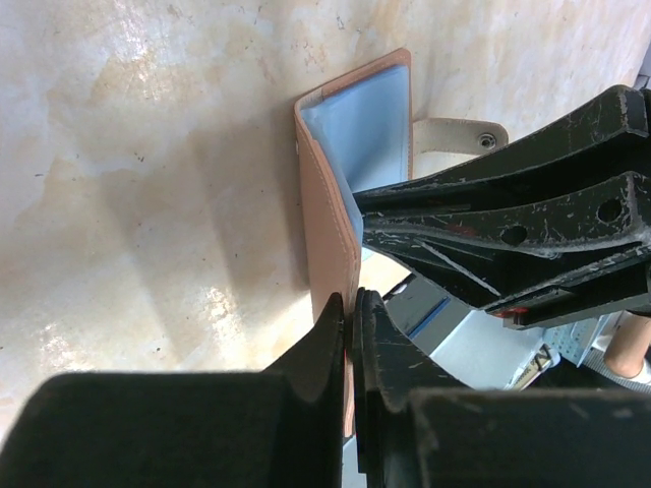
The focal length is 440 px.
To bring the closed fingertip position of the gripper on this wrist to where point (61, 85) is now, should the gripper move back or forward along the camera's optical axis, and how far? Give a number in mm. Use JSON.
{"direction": "back", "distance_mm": 33}

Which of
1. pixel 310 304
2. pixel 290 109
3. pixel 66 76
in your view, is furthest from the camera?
pixel 310 304

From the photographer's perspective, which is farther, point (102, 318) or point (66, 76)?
point (102, 318)

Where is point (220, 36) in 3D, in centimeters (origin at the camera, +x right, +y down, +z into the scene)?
(-3.3, -6.5, 14.0)

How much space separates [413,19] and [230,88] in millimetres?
102

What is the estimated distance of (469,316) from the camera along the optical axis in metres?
0.441

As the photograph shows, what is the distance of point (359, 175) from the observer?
0.213m

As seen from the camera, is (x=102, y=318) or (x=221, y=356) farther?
(x=221, y=356)

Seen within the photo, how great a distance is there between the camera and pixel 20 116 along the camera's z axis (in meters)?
0.113

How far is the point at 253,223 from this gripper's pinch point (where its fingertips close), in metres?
0.060

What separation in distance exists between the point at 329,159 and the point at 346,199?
2.0cm

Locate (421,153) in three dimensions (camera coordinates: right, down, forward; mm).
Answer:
(56, -53, 253)

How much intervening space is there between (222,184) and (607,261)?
137 mm

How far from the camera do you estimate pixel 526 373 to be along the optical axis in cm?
92.8

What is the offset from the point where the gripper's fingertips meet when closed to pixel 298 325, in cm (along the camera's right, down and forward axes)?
(-2.5, 2.5, 9.1)

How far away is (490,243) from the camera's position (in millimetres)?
157

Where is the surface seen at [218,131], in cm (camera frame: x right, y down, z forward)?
(-3.7, -3.9, 15.4)

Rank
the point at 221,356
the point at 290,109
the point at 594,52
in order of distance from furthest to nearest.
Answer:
the point at 594,52, the point at 221,356, the point at 290,109

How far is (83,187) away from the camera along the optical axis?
0.429 feet

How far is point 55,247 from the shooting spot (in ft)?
0.436

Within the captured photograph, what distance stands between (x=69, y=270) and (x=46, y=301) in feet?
0.036

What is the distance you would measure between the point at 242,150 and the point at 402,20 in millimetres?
98

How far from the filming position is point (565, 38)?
1.104 feet

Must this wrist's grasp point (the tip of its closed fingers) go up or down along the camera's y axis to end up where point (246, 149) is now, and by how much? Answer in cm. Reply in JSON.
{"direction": "up", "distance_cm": 5.4}

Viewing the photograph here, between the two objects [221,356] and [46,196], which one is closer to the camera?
[46,196]

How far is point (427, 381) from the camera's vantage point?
78 mm

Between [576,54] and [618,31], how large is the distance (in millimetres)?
118
